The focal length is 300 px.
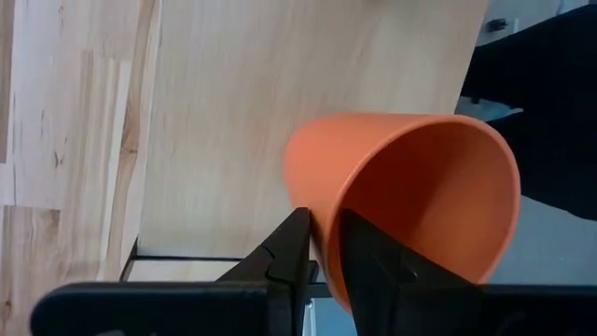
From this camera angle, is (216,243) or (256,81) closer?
(256,81)

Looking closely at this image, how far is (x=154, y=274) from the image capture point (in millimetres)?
180

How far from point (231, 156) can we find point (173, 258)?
75 millimetres

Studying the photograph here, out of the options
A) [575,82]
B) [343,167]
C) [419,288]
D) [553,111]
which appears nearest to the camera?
[419,288]

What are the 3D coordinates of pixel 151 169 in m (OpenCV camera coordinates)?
(-0.085, -0.001, 0.171)

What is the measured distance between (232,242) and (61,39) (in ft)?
0.770

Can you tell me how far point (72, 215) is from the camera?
11.73 inches

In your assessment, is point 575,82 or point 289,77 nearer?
point 289,77

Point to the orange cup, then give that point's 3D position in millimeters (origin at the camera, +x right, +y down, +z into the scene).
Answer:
(409,202), at (55, 16, 152)

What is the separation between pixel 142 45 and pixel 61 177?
5.84 inches

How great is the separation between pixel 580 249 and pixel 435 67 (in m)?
2.336

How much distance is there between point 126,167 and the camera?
0.301 metres

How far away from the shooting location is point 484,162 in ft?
0.380

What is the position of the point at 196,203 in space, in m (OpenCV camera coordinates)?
(-0.063, 0.020, 0.183)

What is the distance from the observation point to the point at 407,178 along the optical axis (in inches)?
6.00

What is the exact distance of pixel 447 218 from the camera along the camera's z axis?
0.452 feet

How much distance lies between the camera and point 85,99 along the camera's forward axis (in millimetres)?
274

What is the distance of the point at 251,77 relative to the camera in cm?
17.2
